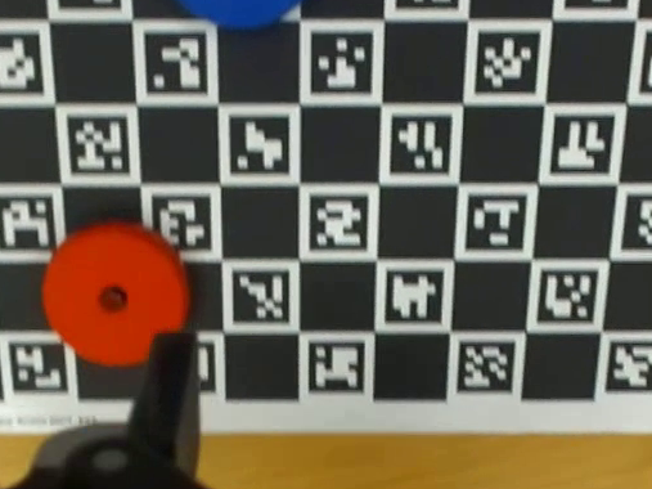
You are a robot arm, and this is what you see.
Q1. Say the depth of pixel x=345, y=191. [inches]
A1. ~9.4 inches

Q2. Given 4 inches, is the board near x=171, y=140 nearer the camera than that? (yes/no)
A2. no

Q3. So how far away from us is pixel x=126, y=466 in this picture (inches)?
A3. ~4.4 inches

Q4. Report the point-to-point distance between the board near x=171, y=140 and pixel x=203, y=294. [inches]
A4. ~1.6 inches

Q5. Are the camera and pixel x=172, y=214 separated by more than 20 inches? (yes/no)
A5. no

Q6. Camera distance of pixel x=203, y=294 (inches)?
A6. ~9.6 inches

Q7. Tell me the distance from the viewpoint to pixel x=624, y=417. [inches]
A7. ~10.3 inches

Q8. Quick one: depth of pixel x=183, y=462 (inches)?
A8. ~5.3 inches

